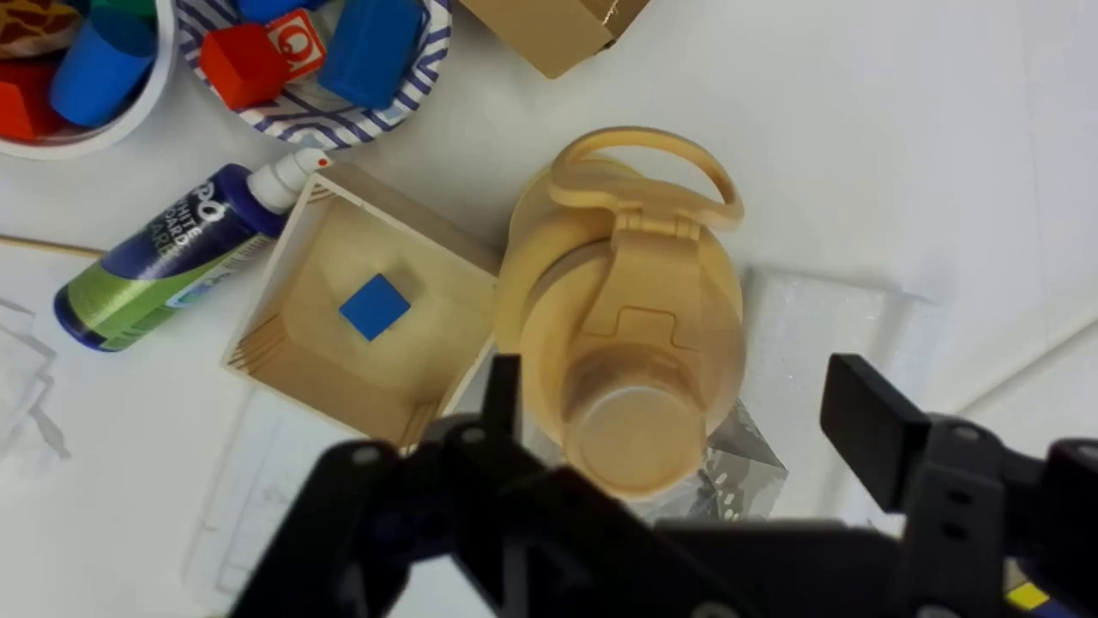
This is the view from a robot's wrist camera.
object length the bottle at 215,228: 18.4cm
